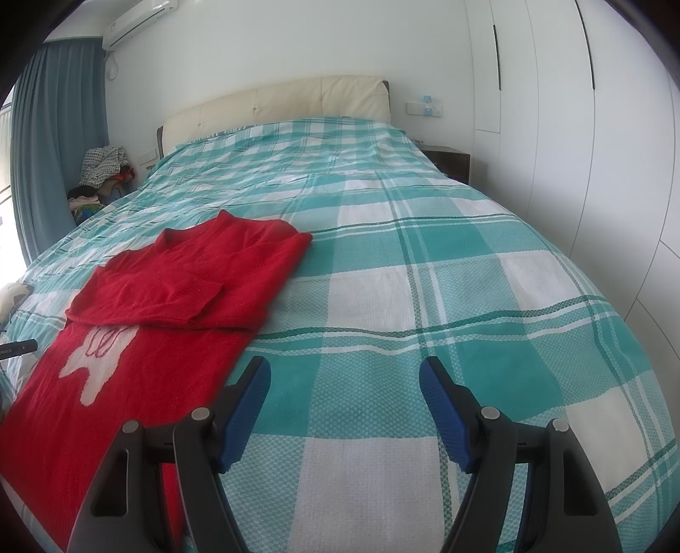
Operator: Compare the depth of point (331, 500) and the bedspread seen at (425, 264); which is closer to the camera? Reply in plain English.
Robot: Going with point (331, 500).
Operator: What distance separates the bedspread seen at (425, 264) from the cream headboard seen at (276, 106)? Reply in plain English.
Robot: It's about 155.4 cm.
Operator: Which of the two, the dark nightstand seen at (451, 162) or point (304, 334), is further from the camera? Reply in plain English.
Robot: The dark nightstand seen at (451, 162), I'd say.
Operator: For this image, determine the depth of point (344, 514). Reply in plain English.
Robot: It's 9.3 cm away.
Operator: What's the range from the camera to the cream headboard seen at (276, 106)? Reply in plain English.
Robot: About 124.7 cm.
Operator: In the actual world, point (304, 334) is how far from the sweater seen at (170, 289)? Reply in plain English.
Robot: It comes to 16.8 cm.
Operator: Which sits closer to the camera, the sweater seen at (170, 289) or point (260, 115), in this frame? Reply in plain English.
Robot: Should be the sweater seen at (170, 289).
